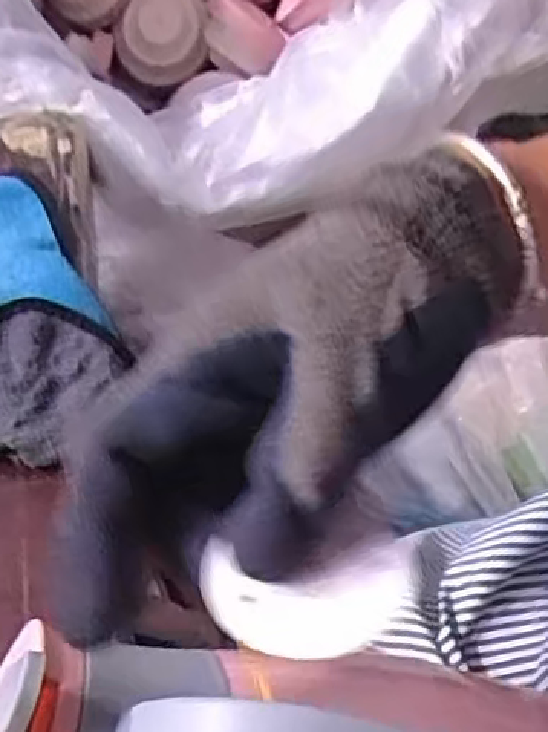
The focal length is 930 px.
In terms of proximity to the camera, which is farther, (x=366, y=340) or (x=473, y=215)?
(x=473, y=215)

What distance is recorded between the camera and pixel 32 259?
0.484 m

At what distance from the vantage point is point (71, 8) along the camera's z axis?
83.3 centimetres

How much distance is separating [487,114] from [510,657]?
1.278 feet

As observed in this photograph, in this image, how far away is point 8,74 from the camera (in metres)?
0.593

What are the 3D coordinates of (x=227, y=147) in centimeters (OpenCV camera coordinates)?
(-3.1, -13.3, 61.2)

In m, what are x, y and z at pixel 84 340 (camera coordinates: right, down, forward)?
(-0.092, -0.012, 0.457)

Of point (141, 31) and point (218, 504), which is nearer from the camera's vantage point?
point (218, 504)

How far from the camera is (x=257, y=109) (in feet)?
2.060

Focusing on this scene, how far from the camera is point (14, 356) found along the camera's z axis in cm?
44.3

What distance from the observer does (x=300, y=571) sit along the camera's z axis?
0.815 ft

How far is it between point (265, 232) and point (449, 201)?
0.410 metres

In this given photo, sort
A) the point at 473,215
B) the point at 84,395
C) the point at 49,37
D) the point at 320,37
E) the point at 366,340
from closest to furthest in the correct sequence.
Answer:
the point at 366,340 → the point at 473,215 → the point at 84,395 → the point at 49,37 → the point at 320,37

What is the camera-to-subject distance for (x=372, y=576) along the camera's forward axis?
25.2cm

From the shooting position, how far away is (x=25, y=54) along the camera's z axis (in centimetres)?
59.6

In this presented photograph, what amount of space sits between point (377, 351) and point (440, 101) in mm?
414

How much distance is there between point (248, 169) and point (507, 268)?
1.088 feet

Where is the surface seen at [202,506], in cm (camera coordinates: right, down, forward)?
(-2.0, 4.0, 26.4)

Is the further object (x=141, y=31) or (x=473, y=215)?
(x=141, y=31)

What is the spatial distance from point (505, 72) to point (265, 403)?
0.447 metres

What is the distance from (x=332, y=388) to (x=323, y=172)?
1.299ft

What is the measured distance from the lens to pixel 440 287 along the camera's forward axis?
0.904 feet

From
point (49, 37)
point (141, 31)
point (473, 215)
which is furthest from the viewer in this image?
point (141, 31)
